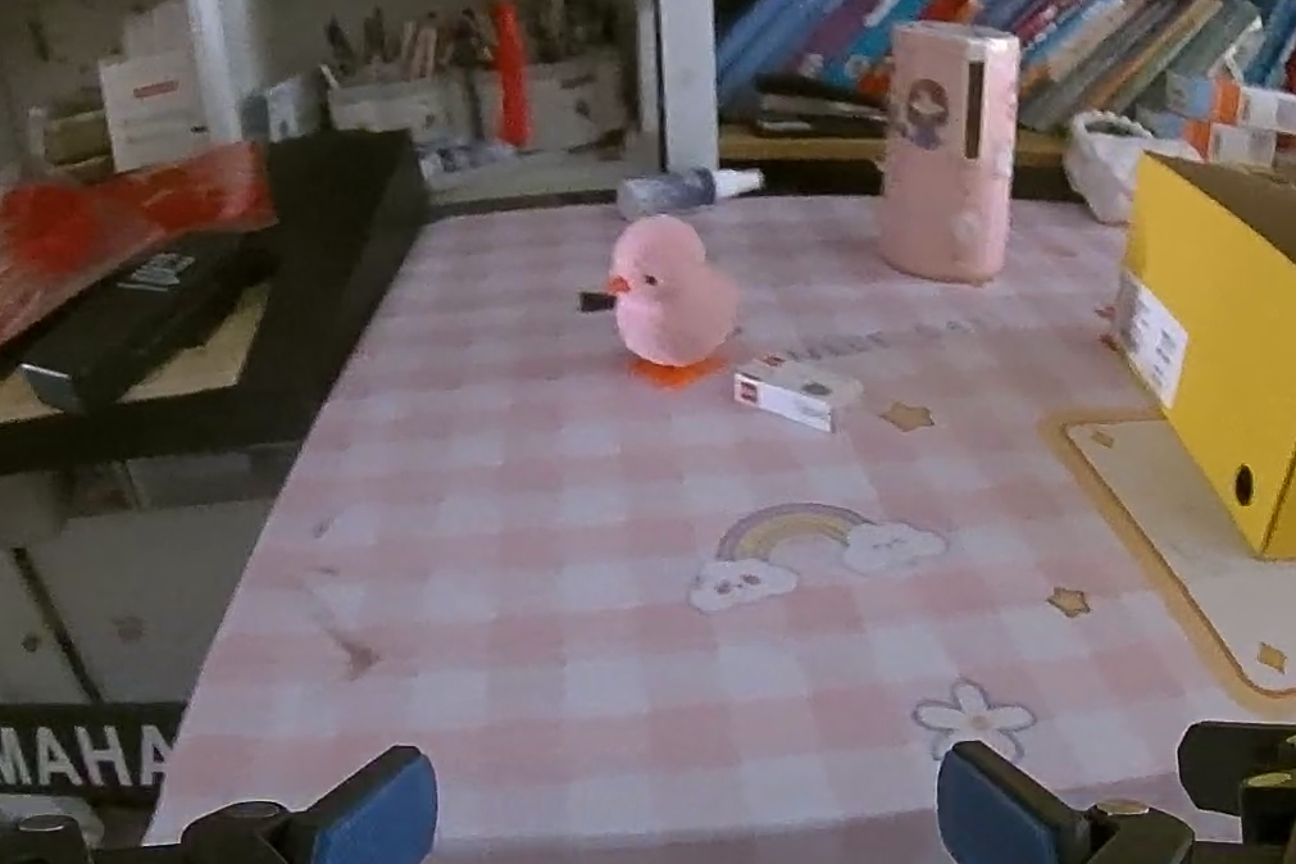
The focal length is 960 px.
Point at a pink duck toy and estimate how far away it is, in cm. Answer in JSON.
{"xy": [676, 305], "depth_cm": 44.7}
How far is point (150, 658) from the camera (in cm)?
107.3
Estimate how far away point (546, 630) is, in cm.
33.7
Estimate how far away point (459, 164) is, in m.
0.789
